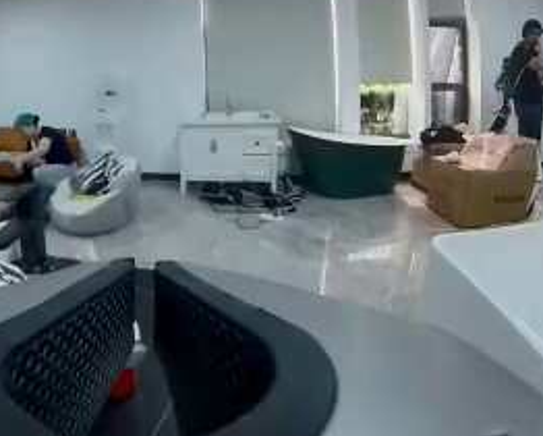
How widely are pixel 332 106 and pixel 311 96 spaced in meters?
0.282

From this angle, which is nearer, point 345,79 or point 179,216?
point 179,216

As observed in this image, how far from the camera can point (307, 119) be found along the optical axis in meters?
3.740

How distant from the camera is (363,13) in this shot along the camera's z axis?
11.013 ft

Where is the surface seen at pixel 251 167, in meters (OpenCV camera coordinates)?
(-0.186, -0.501, 3.235)

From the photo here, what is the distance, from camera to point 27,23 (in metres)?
2.479

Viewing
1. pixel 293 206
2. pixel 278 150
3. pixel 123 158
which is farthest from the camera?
pixel 278 150

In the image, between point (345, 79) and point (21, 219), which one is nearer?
point (21, 219)

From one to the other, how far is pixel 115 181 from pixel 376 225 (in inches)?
86.00

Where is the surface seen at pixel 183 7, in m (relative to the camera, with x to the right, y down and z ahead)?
(-0.851, -2.311, 2.872)

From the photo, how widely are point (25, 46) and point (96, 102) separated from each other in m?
1.335

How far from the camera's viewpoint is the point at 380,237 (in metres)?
2.607

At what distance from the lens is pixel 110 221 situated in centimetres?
231.5

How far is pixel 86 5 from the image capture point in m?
2.575

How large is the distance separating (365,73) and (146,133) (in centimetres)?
273.9

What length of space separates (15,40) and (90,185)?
241.2cm

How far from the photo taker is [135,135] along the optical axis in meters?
3.347

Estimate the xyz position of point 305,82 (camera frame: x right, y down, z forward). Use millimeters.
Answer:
(469, -1524, 3559)

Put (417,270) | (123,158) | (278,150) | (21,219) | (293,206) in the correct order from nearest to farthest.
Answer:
(21,219) < (417,270) < (123,158) < (293,206) < (278,150)

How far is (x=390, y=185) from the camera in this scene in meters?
3.451

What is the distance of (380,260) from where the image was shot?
2.300m

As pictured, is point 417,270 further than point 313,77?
No

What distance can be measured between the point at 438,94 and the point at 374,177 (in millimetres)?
1697
